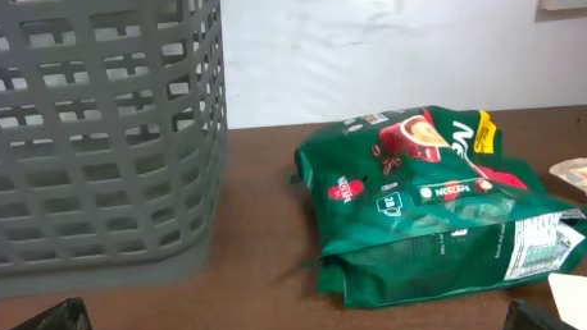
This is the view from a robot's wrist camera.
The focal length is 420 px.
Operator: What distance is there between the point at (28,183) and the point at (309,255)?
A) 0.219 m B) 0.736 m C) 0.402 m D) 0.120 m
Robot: A
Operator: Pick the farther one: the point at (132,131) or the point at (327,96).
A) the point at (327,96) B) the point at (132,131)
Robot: A
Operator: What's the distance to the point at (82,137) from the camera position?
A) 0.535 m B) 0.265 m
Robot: B
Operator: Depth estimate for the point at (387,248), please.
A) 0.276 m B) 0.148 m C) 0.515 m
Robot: A
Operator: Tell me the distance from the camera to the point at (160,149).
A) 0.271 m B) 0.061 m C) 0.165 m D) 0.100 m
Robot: A
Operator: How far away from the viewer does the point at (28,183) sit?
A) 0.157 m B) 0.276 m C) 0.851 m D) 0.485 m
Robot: B
